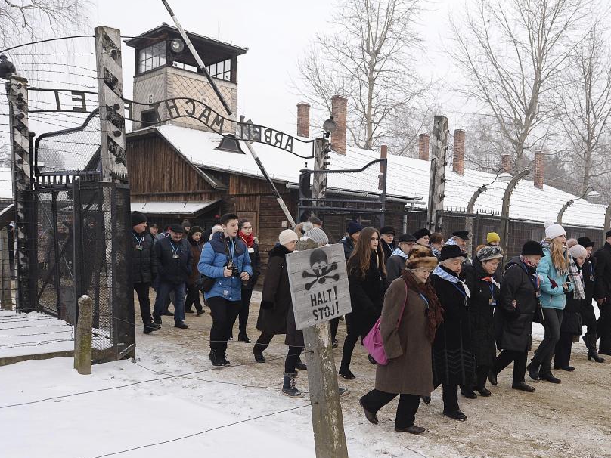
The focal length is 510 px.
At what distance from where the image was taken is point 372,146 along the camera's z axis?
30.0 metres

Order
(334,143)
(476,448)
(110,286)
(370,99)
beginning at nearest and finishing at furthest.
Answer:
(476,448) → (110,286) → (334,143) → (370,99)

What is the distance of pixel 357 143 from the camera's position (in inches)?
1174

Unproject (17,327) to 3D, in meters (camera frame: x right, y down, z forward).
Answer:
(-4.29, 1.47, 7.74)

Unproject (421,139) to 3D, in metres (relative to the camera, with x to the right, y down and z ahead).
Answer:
(7.39, -5.69, 32.49)

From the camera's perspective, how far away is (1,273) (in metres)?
9.68

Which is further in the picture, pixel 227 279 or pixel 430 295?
pixel 227 279

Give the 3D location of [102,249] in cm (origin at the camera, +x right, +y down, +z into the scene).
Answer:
(-258, 26, 658)

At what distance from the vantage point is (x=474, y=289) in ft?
18.0

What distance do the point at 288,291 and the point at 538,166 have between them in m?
33.4

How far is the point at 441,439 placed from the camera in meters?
4.43

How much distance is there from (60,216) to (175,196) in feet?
33.8

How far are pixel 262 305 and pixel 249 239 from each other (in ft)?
6.46

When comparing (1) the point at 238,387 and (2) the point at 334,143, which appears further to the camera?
(2) the point at 334,143

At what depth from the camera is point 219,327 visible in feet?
21.2

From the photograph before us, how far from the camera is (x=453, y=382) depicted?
487 centimetres

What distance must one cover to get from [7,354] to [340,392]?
4.06 meters

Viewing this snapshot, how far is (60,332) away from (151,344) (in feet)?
4.27

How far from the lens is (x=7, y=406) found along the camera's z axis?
4846mm

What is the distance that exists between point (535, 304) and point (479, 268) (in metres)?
0.84

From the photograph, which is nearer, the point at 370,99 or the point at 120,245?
the point at 120,245

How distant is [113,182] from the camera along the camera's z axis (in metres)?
6.80

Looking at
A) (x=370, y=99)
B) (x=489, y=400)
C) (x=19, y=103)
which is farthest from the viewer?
(x=370, y=99)
